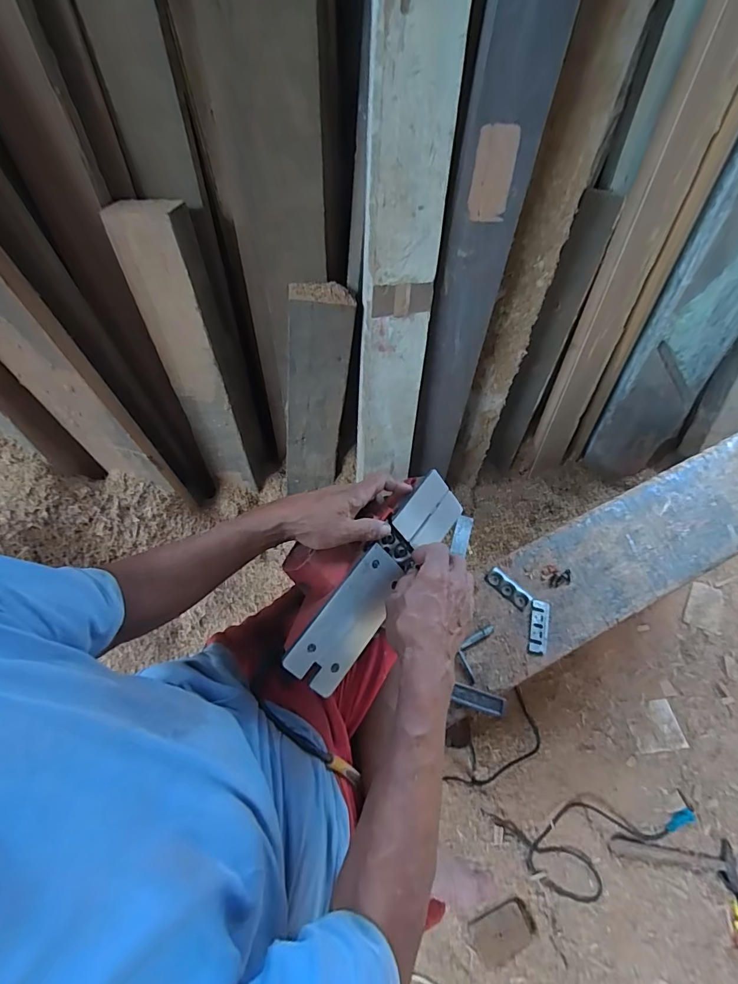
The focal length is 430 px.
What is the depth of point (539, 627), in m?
0.674
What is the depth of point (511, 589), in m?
0.705
